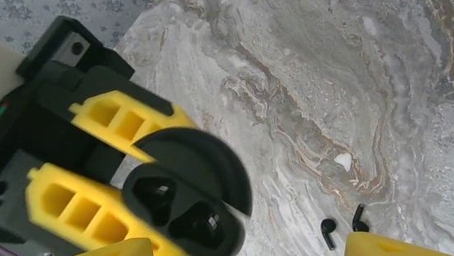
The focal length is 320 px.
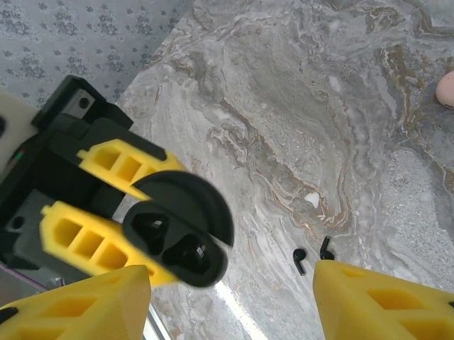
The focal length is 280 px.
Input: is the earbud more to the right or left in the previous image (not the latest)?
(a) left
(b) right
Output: b
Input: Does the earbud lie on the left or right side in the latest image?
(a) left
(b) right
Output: b
